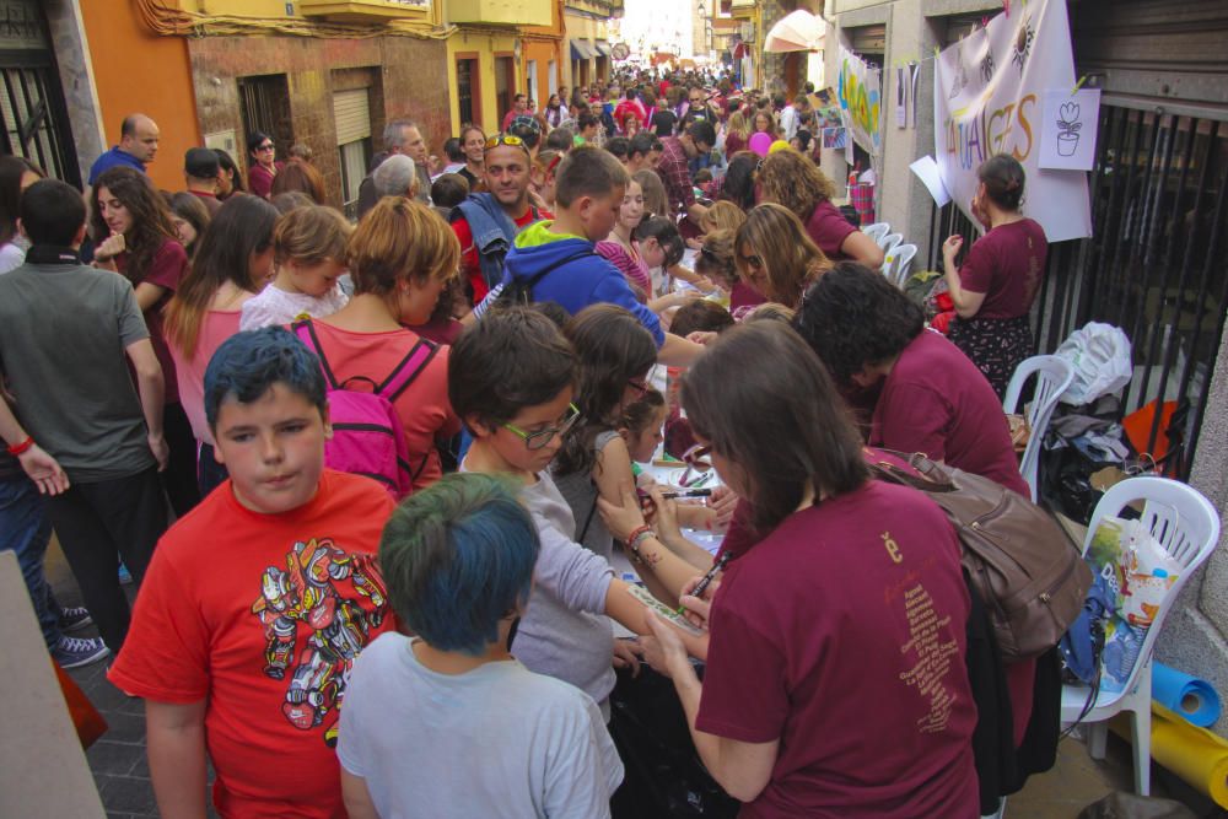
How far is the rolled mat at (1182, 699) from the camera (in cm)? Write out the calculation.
Opposite edges: (1152, 679), (1221, 713)
True size ≈ 25.7 cm
Apparent size = √((1221 − 1152)² + (713 − 679)²) = 77 px
Focal length ≈ 870 px
Depth = focal length × true size ÷ apparent size = 870 × 25.7 ÷ 77 = 290.4 cm
